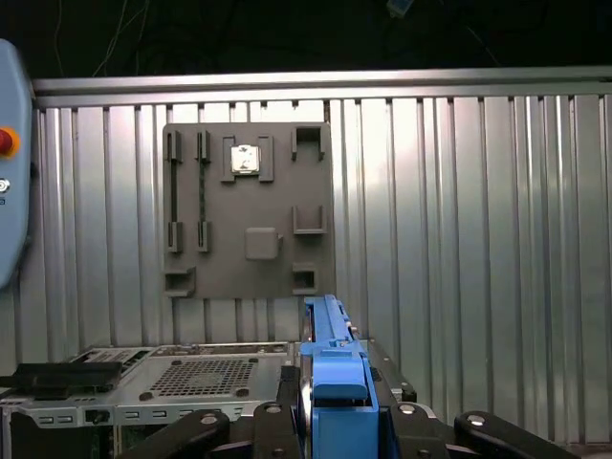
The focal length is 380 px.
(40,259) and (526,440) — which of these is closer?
(526,440)

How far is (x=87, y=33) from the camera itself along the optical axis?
1.27 m

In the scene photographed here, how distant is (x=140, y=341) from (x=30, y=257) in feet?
0.57

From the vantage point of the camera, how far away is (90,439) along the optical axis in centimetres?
45.3

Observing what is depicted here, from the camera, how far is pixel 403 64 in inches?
51.40

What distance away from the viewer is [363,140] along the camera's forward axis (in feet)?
1.57

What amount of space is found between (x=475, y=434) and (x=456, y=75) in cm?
48.2

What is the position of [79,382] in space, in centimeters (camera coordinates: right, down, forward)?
(-19.1, 12.5, 31.6)

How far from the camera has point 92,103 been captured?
468mm

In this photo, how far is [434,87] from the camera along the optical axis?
1.573 feet

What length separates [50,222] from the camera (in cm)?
46.9

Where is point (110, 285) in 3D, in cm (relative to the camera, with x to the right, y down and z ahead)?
(-24.5, 6.4, 47.1)

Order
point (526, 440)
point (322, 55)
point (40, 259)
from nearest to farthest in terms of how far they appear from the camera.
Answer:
1. point (526, 440)
2. point (40, 259)
3. point (322, 55)

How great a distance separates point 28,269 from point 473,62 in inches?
55.82

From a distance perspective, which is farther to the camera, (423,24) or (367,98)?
(423,24)

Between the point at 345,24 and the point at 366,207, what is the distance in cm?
107.0

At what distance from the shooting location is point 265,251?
1.083 feet

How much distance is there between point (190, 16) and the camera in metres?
1.27

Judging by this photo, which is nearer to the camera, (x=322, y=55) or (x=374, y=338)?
(x=374, y=338)

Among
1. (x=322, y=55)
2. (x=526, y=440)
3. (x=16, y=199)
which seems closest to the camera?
(x=526, y=440)

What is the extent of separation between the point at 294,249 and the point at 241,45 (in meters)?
1.07

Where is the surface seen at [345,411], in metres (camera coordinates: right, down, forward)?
(0.012, 0.052, 0.111)

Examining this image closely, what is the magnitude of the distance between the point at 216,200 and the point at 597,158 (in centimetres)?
49.3
